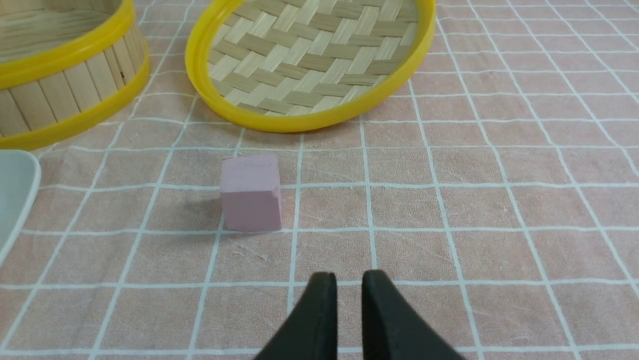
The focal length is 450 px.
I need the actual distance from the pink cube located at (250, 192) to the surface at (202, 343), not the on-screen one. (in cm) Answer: Around 8.4 cm, point to point.
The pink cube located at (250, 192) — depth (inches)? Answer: Depth: 10.3 in.
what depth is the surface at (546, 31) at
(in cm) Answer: Looks like 49.1 cm.
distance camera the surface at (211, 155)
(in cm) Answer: 33.9 cm.
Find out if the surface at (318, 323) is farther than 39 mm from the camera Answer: Yes.
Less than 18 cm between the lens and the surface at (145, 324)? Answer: No.
